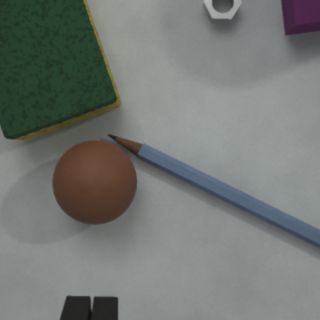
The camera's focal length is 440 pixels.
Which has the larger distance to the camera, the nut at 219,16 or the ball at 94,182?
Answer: nut
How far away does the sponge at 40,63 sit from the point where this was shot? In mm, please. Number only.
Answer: 198
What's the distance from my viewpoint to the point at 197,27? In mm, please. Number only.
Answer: 222
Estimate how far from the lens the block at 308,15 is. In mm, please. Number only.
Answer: 203
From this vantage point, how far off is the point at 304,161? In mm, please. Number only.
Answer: 223
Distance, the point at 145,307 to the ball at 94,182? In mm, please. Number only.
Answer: 81
